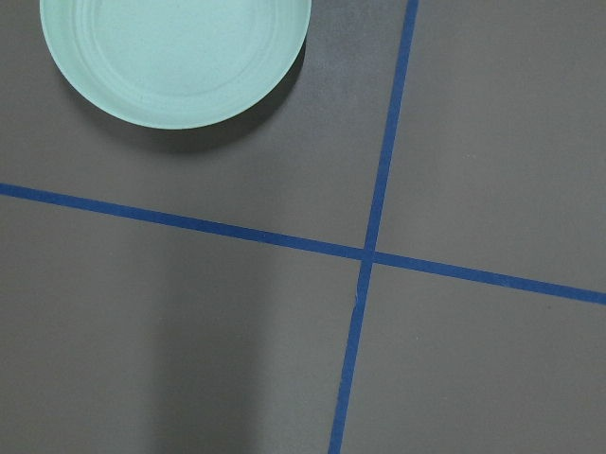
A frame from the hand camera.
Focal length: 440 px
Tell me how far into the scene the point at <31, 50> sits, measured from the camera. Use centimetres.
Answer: Around 39.6 centimeters
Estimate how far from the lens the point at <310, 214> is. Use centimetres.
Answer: Around 38.8 centimeters
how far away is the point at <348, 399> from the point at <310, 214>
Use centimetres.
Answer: Around 16.5 centimeters
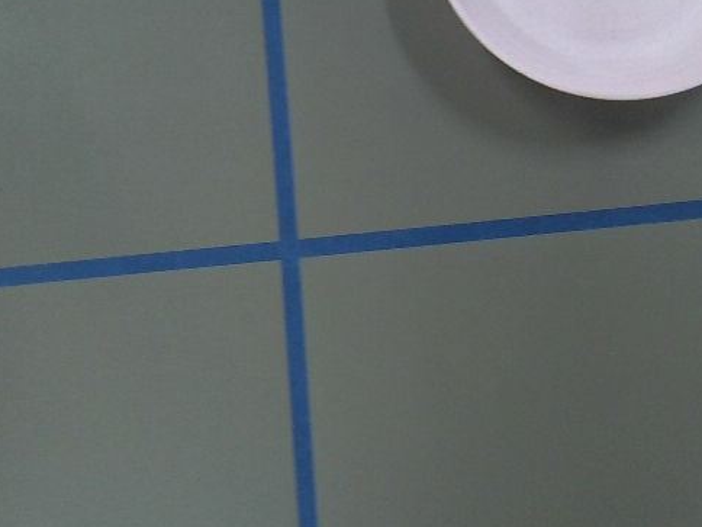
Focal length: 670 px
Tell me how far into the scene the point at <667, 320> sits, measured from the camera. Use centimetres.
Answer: Around 35.1 centimeters
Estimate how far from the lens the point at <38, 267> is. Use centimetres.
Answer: Around 37.5 centimeters
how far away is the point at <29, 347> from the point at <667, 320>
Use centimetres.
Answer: Around 34.3 centimeters
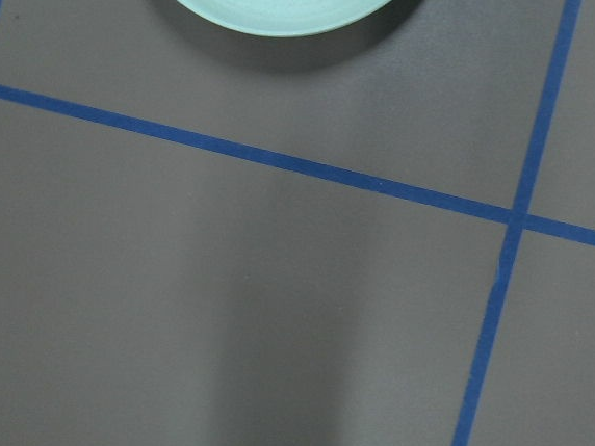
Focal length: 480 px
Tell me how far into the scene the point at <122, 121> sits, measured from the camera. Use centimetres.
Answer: Around 35.4 centimeters
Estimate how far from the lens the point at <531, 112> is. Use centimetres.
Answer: Around 31.6 centimeters
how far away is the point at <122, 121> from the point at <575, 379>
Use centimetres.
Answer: Around 36.1 centimeters
